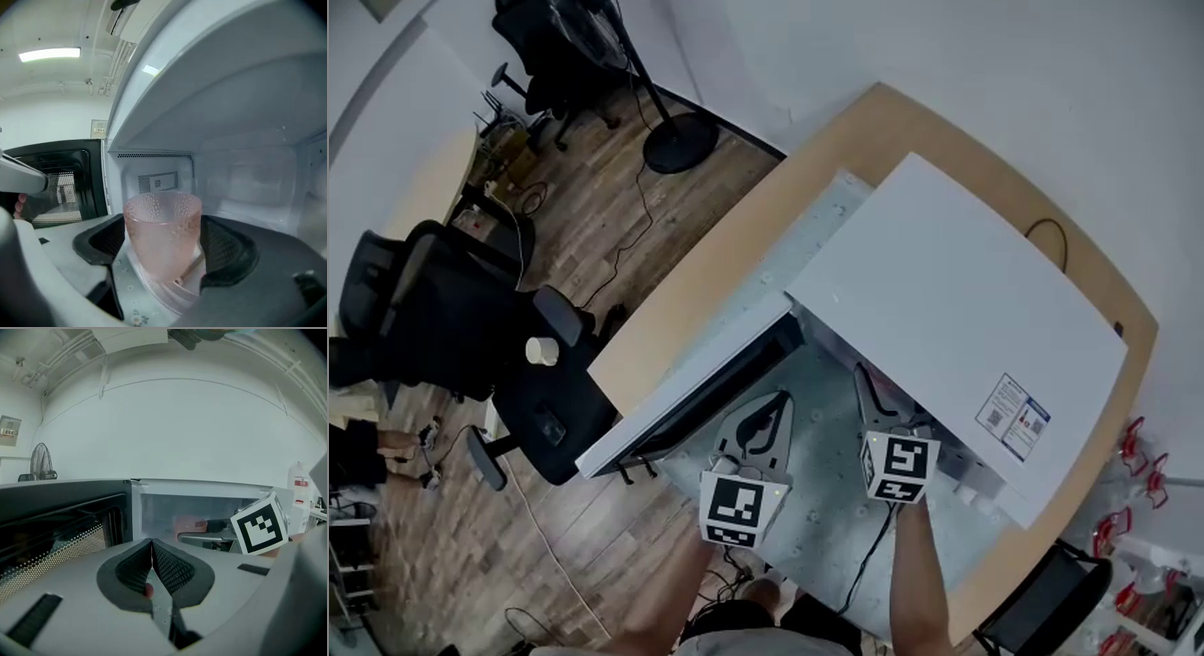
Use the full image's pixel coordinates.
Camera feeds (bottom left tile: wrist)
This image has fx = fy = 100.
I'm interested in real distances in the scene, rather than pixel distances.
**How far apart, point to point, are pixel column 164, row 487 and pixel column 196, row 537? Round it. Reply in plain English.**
About 11 cm apart.

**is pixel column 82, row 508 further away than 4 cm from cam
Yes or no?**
yes

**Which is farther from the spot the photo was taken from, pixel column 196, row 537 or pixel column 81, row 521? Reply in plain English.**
Pixel column 196, row 537 is further.

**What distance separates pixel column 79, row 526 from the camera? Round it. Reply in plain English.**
I'd estimate 8 cm.

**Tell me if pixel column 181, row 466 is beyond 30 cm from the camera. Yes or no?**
no

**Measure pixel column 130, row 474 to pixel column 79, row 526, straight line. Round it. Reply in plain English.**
Roughly 15 cm.

